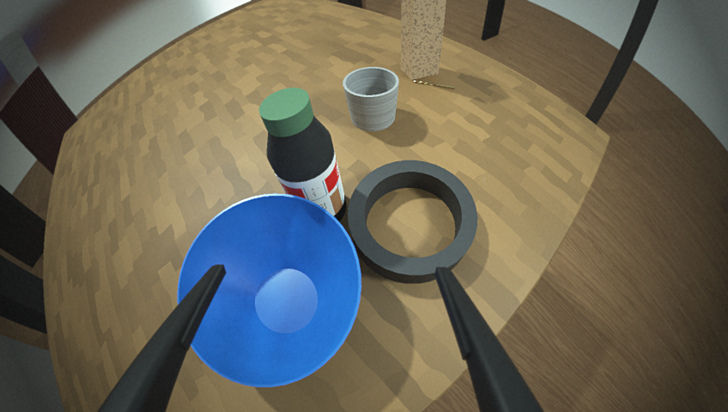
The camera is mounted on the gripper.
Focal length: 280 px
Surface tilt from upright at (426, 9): 0 degrees
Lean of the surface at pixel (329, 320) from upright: 37 degrees
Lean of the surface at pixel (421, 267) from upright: 90 degrees
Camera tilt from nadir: 31 degrees
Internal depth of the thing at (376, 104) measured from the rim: 4.6 cm
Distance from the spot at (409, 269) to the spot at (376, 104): 15.9 cm
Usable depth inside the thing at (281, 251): 5.4 cm
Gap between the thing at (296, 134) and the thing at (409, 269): 0.7 cm
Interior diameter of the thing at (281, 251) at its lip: 12.4 cm
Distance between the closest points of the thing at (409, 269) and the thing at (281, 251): 1.9 cm
